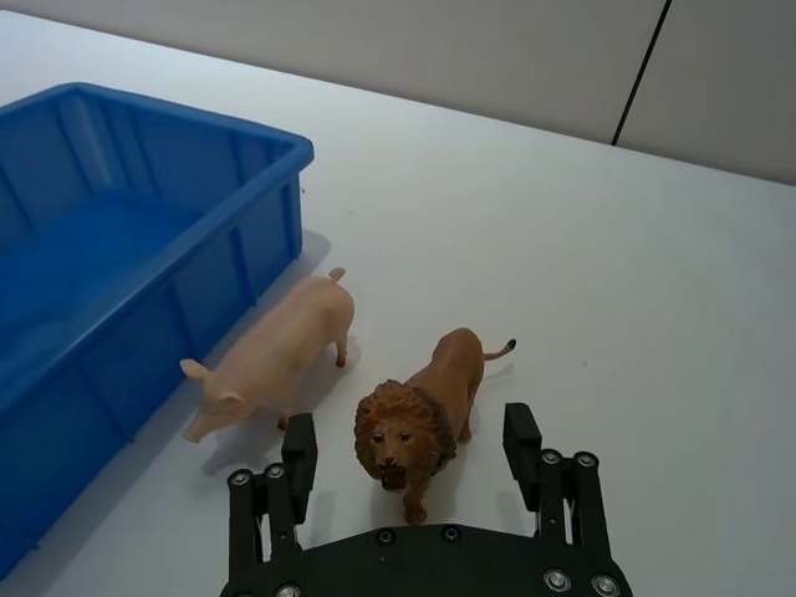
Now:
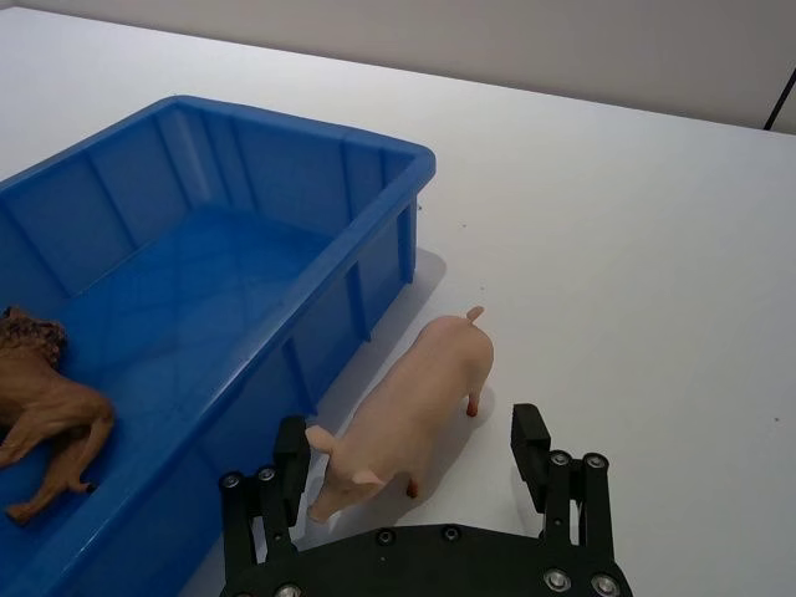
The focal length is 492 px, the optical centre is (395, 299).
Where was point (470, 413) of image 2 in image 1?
[339, 364]
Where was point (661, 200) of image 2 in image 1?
[520, 197]
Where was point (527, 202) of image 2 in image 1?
[408, 195]
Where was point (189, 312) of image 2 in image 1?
[84, 283]
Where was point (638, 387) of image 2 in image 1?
[482, 341]
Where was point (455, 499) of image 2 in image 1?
[320, 430]
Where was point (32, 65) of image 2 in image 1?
out of view
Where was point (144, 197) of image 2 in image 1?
[41, 176]
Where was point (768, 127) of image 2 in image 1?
[614, 142]
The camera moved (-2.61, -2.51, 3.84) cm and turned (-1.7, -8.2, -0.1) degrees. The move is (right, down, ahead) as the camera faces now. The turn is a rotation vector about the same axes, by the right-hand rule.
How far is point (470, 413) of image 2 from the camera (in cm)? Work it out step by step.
Same point in image 1: (339, 364)
Lens distortion: small
With the camera's turn undone = (339, 364) rotated by (1.7, 8.2, 0.1) degrees = (410, 349)
Parallax in y = 349 - 413 = -64 px
Pixels from centre = 349 - 299 = 50 px
Depth = (focal length · move down - pixels from centre · move ahead) / parallax = (492 · (-2.51) - 50 · 3.84) / (-64) = (-1234.92 - 192) / (-64) = -1426.92 / (-64) = 22.3 cm
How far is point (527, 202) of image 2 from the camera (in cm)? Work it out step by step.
Same point in image 1: (408, 195)
Lens distortion: small
With the camera's turn undone = (408, 195) rotated by (1.7, 8.2, 0.1) degrees = (480, 178)
Parallax in x = 480 - 527 = -47 px
Pixels from centre = 480 - 395 = 85 px
Depth = (focal length · move right - pixels from centre · move ahead) / parallax = (492 · (-2.61) - 85 · 3.84) / (-47) = (-1284.12 - 326.4) / (-47) = -1610.52 / (-47) = 34.3 cm
